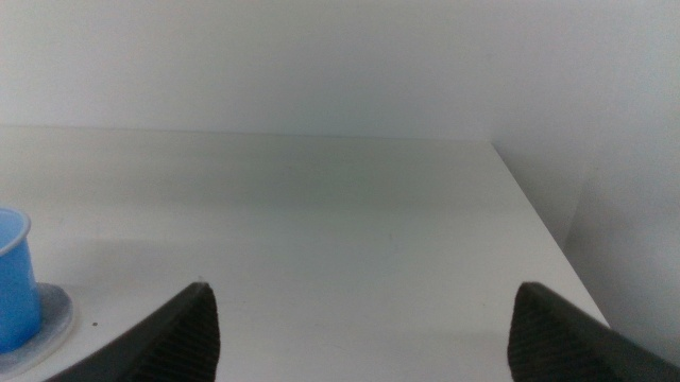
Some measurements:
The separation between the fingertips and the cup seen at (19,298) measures 279 mm.
